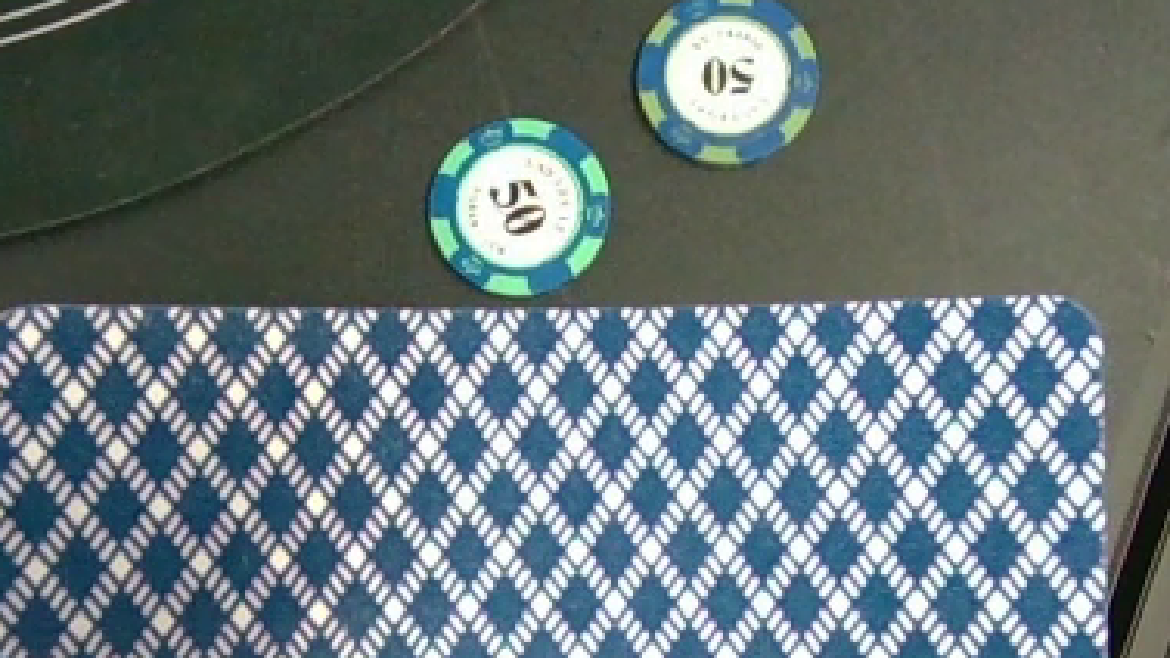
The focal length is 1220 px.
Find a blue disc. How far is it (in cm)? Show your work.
Position in the image: (724, 72)
Edges: (637, 79), (817, 79)
Span in pixels = 817 − 637 = 180 px
Real span ≈ 4.0 cm
Distance from the camera = focal length × real span ÷ span in pixels = 1220 × 4.0 ÷ 180 = 27.1 cm
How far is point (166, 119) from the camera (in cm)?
27.5
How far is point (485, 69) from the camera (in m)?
0.273
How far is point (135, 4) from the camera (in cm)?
27.7
